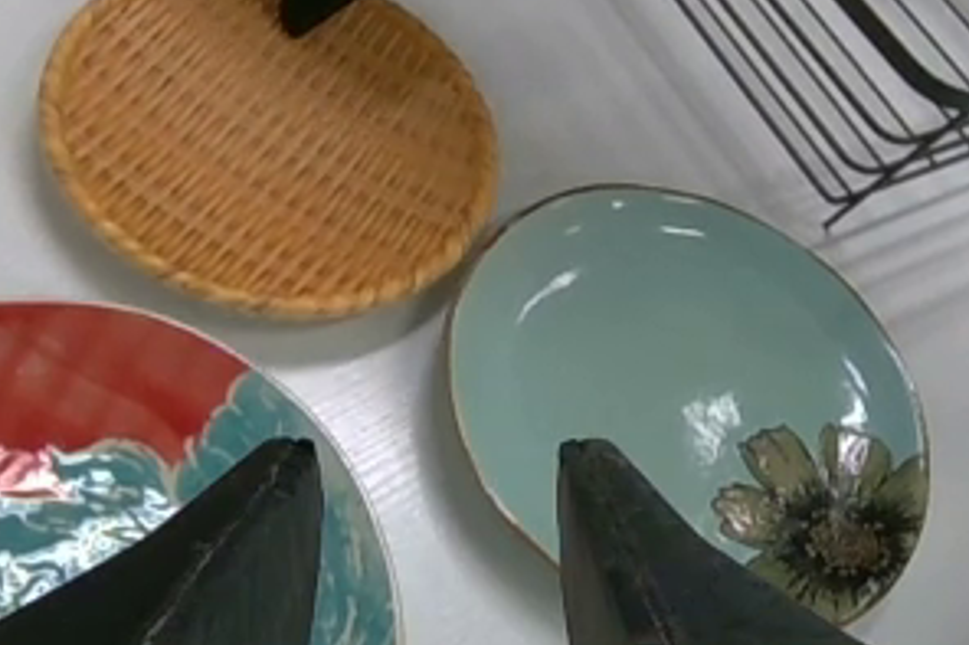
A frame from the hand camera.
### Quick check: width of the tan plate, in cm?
17.4 cm

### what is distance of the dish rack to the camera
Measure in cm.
71.3 cm

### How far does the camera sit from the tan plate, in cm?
49.9 cm

